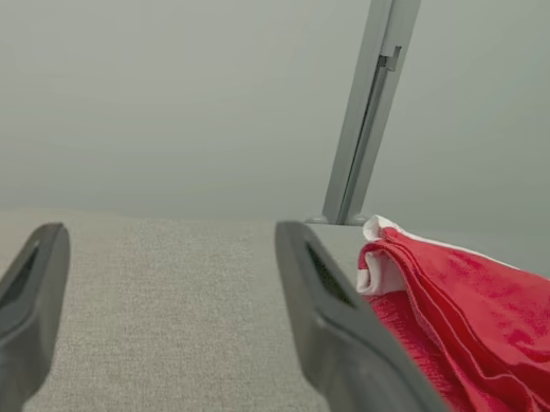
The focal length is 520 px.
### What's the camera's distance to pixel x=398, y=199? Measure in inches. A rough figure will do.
35 in

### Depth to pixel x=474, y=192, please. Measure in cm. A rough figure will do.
90 cm

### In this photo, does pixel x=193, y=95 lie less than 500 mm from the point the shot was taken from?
no

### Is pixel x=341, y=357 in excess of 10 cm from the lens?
no

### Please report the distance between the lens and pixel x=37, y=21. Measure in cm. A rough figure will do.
60 cm

